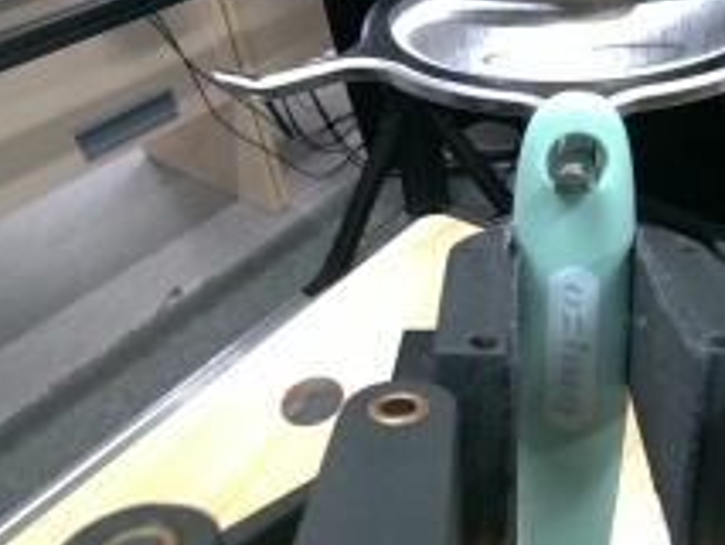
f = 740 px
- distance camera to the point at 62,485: 54.8 inches
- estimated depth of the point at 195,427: 23.6 inches
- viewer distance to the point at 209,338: 63.7 inches
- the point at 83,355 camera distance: 64.6 inches
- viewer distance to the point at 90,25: 43.5 inches
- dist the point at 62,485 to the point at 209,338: 14.8 inches
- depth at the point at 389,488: 2.4 inches
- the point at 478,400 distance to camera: 3.0 inches
